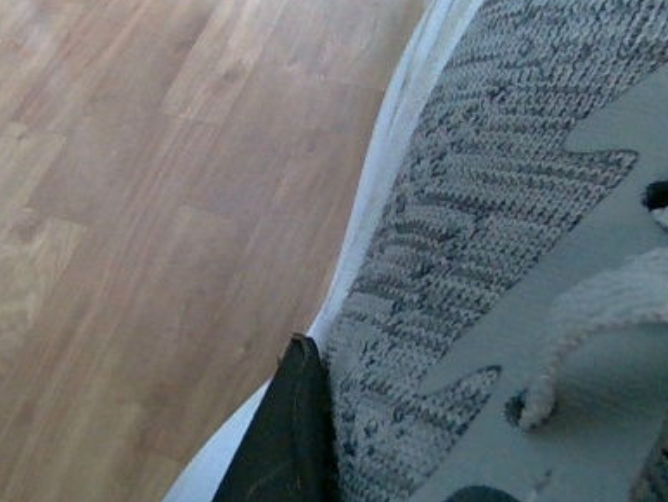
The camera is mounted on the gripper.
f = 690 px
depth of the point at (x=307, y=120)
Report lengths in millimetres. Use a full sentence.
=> From the look of it, the point at (x=307, y=120) is 886 millimetres from the camera.
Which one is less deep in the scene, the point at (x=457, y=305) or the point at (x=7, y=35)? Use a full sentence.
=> Looking at the point at (x=457, y=305) and the point at (x=7, y=35), what sits nearer the lens is the point at (x=457, y=305).
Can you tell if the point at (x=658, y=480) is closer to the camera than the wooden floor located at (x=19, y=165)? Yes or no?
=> Yes
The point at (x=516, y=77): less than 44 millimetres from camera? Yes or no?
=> No
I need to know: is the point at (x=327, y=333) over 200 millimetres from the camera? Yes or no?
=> No
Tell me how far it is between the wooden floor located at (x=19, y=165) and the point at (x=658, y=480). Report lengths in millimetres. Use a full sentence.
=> Going straight from the wooden floor located at (x=19, y=165) to the point at (x=658, y=480) covers 966 millimetres.
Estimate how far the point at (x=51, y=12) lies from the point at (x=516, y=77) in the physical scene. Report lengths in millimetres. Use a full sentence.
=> Between the point at (x=516, y=77) and the point at (x=51, y=12), the distance is 1119 millimetres.
